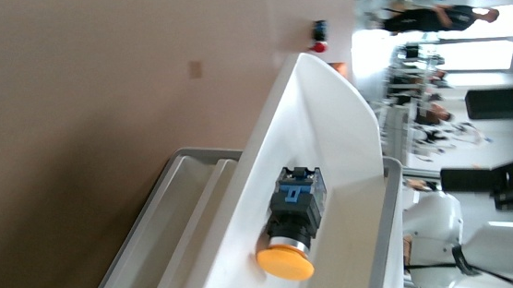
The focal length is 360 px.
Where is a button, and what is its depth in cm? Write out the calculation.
Pixel: (293, 221)
Edges: (282, 278), (299, 167)
Apparent size = sqrt((299 - 282)**2 + (278 - 167)**2) = 112 px
Real size ~ 8.5 cm
Distance from the camera = focal length * real size / apparent size = 360 * 8.5 / 112 = 27.3 cm
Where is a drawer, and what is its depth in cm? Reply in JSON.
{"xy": [319, 106], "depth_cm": 31.9}
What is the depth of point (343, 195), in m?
0.382
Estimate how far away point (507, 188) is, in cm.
38.1
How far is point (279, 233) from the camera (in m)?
0.255
